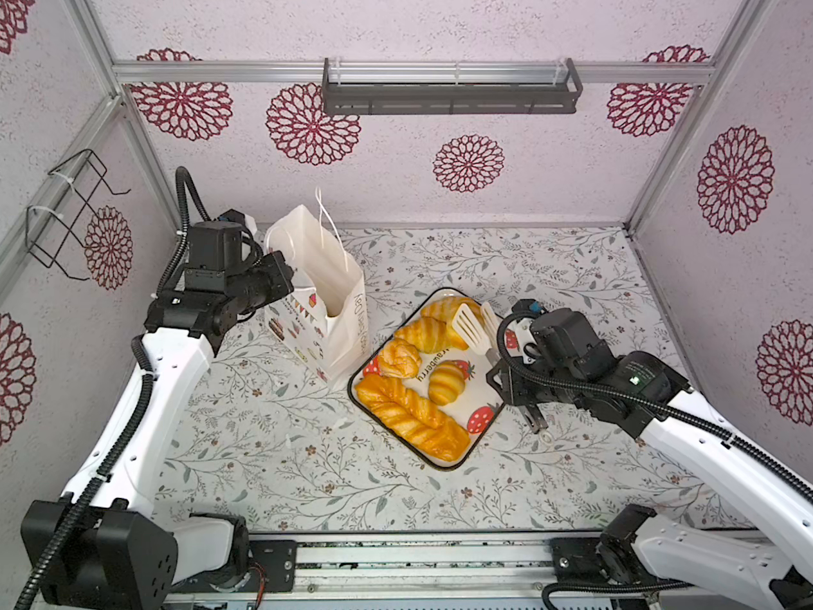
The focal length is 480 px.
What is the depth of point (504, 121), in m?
1.062
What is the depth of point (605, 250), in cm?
119.7
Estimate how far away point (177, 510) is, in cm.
81.5
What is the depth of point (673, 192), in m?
1.137
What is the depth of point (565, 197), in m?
1.234
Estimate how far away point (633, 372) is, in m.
0.517
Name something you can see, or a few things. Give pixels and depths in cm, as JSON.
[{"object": "aluminium base rail", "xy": [289, 576], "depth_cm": 74.5}, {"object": "long braided fake bread", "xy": [415, 419], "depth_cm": 88.0}, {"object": "left round fake bun", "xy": [400, 358], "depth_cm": 95.1}]
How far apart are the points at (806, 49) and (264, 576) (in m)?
1.204
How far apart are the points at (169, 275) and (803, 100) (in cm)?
100.5
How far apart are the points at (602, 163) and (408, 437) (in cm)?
79.1
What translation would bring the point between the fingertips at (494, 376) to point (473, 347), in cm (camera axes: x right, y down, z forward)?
-3.0, -4.2, 2.1
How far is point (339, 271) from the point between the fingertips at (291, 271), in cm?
12.9
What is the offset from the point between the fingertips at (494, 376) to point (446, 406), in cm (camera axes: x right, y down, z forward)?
-5.8, 9.2, 15.5
